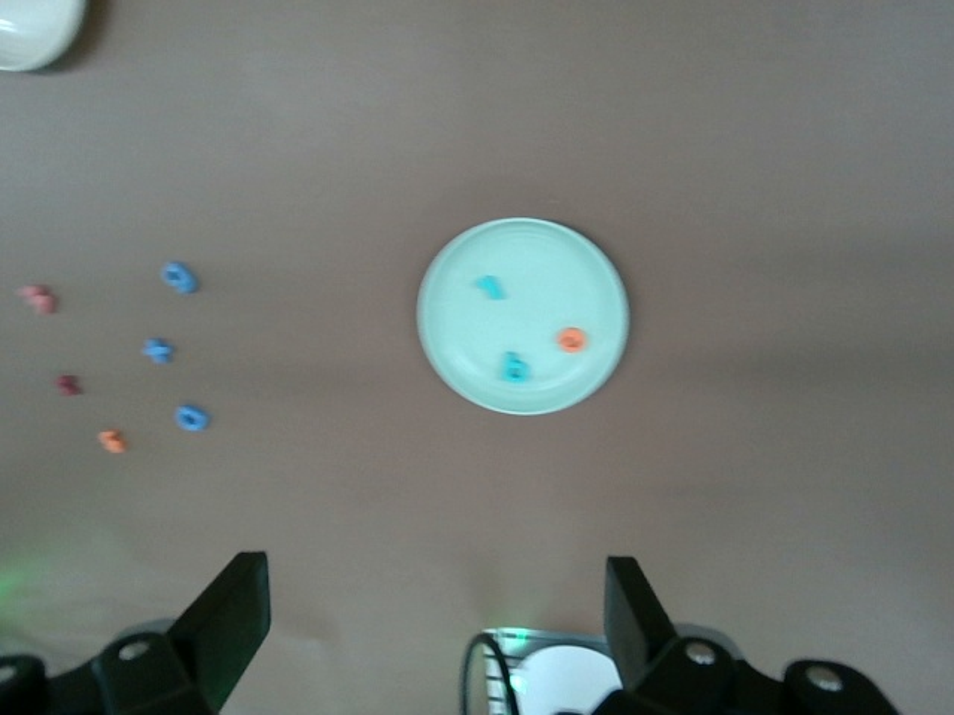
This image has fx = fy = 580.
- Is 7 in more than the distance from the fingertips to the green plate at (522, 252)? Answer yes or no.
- No
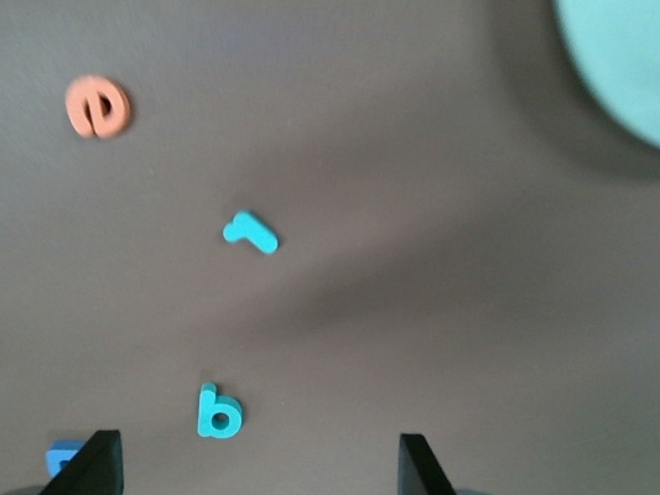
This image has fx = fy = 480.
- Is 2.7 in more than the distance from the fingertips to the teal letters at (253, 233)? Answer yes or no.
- No
